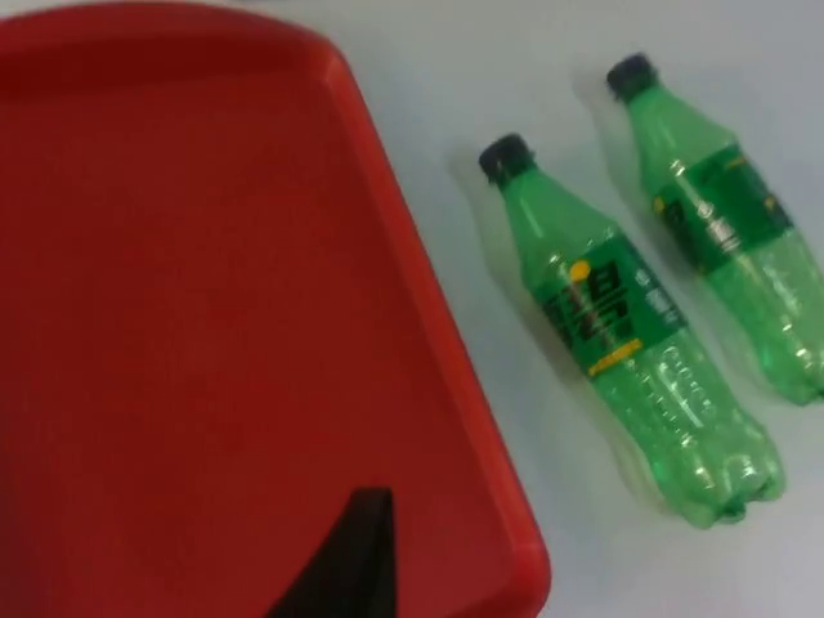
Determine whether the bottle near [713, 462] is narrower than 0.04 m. Nope
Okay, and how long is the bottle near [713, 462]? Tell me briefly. The real-world length of the bottle near [713, 462] comes to approximately 0.233 m.
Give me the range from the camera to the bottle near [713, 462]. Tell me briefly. Measured from the camera, the bottle near [713, 462] is 0.392 m away.
